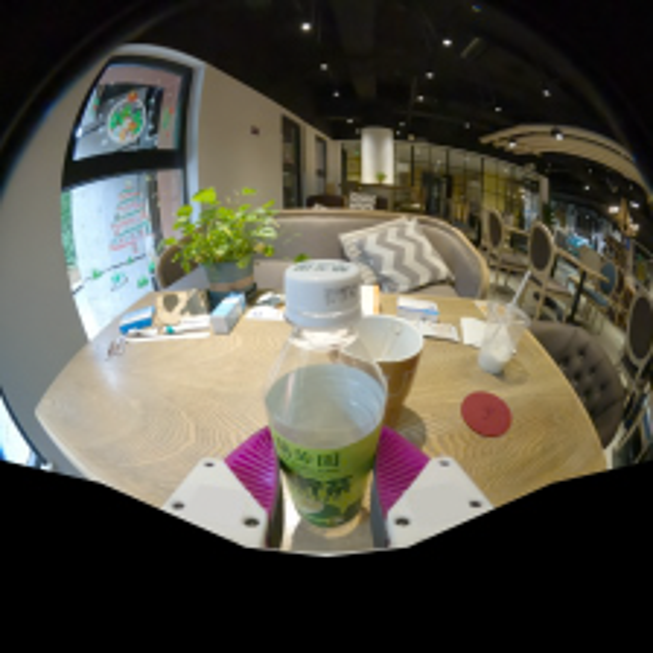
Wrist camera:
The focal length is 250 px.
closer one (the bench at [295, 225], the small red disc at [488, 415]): The small red disc.
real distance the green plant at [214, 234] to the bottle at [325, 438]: 0.55 metres.
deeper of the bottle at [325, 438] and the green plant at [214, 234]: The green plant.
